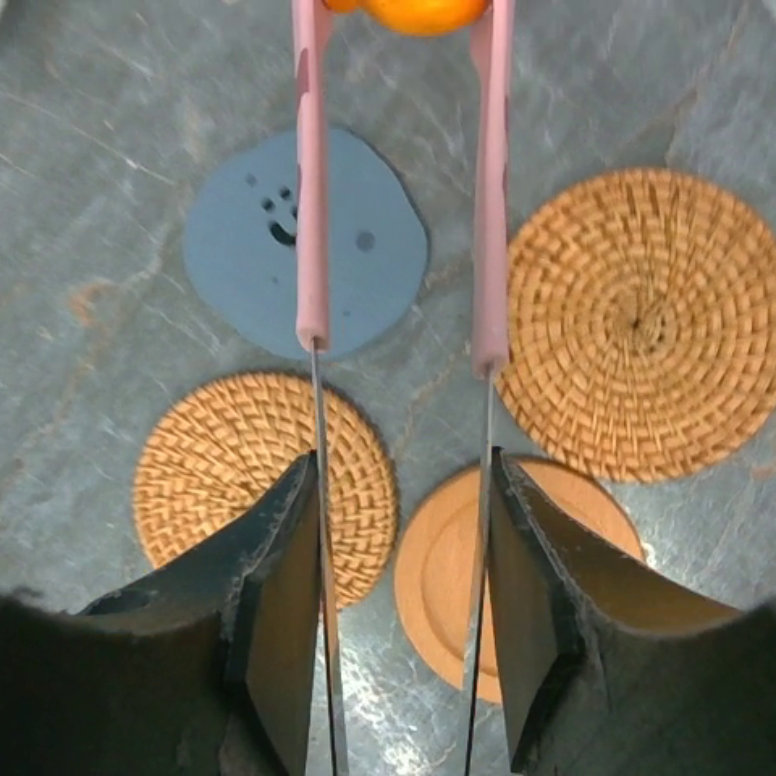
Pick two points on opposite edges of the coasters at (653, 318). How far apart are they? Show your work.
True size ≈ 10.8 cm
Edges: (641, 482), (664, 169)
Apparent size = √((664 − 641)² + (482 − 169)²) = 314 px
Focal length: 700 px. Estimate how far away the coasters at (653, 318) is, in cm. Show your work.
Distance from the camera = focal length × true size ÷ apparent size = 700 × 10.8 ÷ 314 = 24.1 cm
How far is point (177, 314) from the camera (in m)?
0.262
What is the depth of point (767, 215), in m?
0.238
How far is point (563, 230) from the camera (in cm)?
24.2
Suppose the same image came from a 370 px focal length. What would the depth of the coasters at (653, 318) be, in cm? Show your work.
Distance from the camera = focal length × true size ÷ apparent size = 370 × 10.8 ÷ 314 = 12.7 cm
